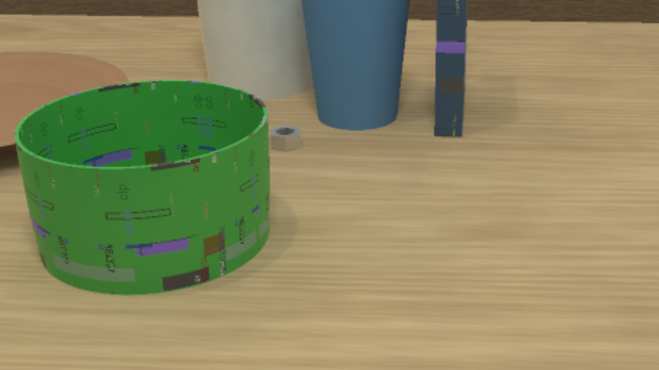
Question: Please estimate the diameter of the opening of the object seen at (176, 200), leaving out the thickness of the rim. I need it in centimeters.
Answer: 10

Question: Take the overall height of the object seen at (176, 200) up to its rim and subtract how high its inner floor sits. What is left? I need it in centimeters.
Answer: 5

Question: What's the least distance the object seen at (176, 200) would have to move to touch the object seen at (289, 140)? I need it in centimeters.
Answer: 6

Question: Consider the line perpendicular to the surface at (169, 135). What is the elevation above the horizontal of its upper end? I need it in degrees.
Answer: 2

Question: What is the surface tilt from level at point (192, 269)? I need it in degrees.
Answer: 86

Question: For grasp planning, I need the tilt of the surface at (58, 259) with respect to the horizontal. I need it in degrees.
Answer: 86

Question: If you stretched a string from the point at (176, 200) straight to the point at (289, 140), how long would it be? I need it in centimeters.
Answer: 15

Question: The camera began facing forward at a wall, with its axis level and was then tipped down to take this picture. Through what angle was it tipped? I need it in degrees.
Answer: 25

